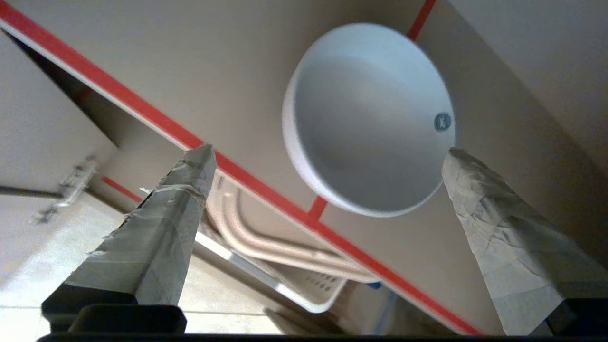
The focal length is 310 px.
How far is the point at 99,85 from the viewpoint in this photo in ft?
0.596

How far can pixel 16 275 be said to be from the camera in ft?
1.754

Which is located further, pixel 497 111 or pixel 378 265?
pixel 497 111

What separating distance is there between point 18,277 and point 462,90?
74.1cm

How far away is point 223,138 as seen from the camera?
0.204 m

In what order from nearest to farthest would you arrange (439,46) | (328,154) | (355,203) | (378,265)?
(355,203) → (328,154) → (378,265) → (439,46)

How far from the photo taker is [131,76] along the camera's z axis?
0.612ft

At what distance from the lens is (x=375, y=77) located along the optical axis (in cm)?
21.3

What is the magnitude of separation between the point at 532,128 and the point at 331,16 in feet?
0.807

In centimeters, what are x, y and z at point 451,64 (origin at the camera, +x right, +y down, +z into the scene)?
(13.8, -10.3, 28.8)

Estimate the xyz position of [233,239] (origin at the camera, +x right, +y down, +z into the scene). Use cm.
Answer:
(-6.9, 6.4, 30.4)

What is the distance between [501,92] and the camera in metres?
0.310

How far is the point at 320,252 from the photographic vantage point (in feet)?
1.064

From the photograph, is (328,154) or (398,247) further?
(398,247)

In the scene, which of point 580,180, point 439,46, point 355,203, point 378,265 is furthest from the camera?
point 580,180

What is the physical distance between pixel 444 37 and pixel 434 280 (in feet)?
0.728

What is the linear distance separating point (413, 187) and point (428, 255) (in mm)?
99

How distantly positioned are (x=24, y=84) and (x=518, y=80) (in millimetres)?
444

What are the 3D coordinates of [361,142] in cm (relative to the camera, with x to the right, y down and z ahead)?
(4.0, -2.2, 21.7)

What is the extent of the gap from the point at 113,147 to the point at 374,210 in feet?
1.622

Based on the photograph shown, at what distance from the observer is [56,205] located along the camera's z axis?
425 millimetres

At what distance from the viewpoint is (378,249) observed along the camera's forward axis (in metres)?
0.244

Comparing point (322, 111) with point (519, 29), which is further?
point (519, 29)
